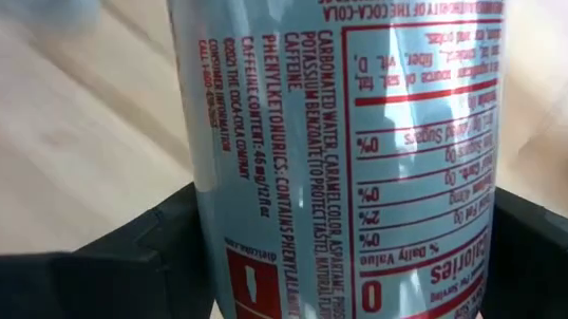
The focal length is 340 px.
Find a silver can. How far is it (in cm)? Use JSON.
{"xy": [337, 119], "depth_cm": 5.8}
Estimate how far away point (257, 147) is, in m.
0.061
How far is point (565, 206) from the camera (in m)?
0.245
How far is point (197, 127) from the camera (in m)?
0.069
